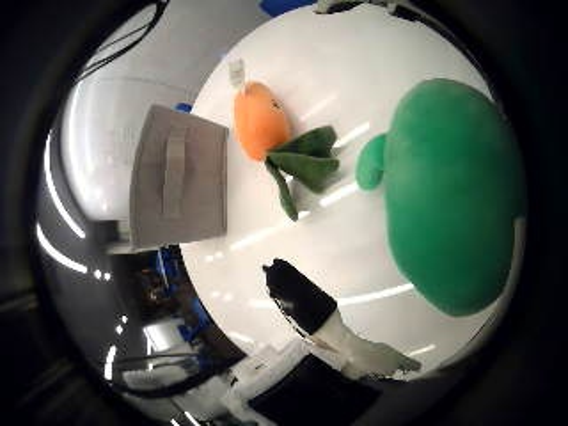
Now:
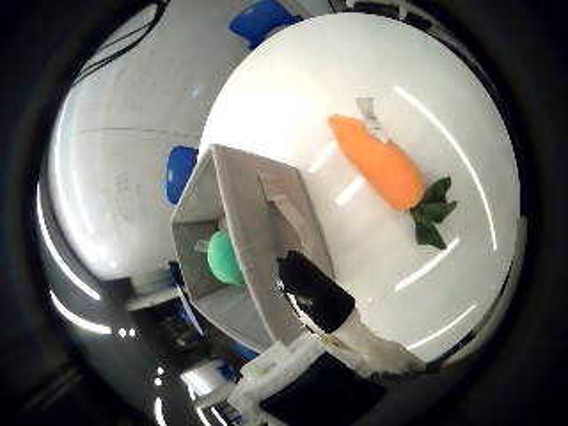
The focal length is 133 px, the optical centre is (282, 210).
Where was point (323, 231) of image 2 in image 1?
[226, 183]
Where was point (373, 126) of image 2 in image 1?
[235, 83]
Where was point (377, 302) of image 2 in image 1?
[251, 270]
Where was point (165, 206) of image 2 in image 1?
hidden
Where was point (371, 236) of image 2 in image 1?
[252, 194]
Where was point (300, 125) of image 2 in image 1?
hidden
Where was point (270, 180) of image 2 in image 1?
[181, 129]
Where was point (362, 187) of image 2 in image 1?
hidden
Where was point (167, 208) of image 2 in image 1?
hidden
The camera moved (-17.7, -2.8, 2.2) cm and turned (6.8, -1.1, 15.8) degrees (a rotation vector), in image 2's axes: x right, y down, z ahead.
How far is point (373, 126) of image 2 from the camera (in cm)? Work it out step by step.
Match in image 1: (235, 83)
Lens distortion: too large to triangulate
Estimated depth ≈ 10.2 cm
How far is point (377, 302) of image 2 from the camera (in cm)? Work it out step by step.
Match in image 1: (251, 270)
Lens distortion: too large to triangulate
Estimated depth ≈ 16.6 cm
